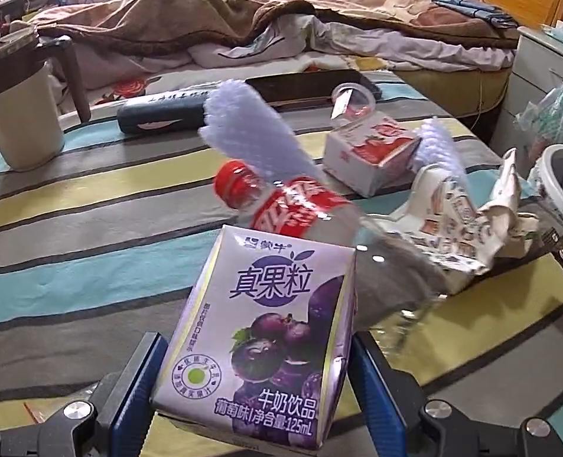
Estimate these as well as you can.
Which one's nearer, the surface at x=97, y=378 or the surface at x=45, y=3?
surface at x=97, y=378

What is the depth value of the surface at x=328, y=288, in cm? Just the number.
11.3

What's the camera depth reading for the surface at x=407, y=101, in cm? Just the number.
42.0

